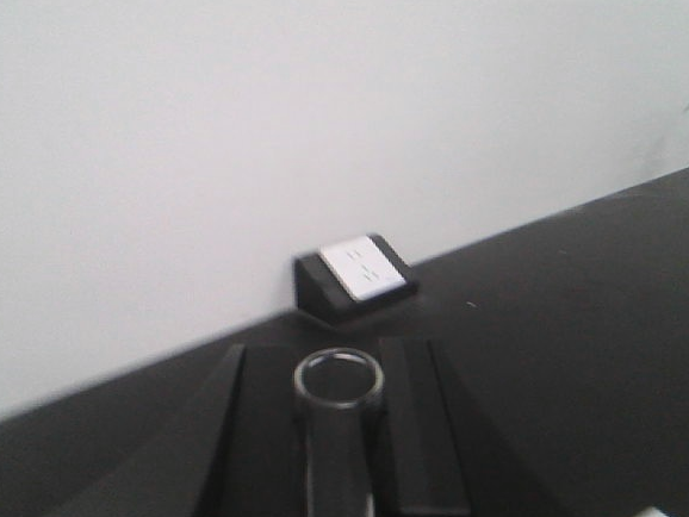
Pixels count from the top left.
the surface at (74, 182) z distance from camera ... 558 millimeters
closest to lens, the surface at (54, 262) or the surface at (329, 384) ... the surface at (329, 384)
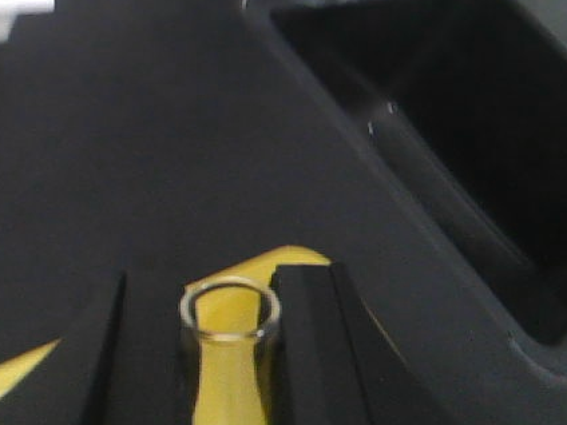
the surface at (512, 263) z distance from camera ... 1031 millimeters
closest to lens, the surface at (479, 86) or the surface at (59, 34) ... the surface at (59, 34)
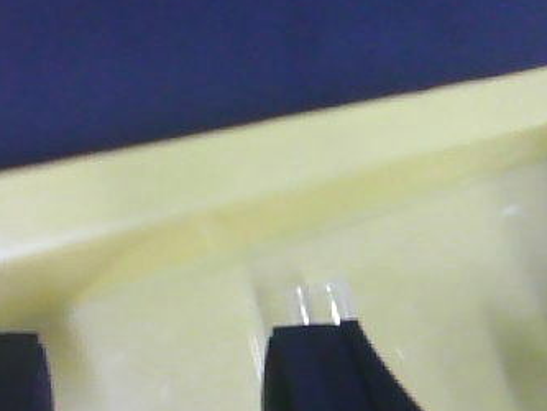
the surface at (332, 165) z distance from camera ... 185 millimeters
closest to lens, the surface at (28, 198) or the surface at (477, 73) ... the surface at (28, 198)
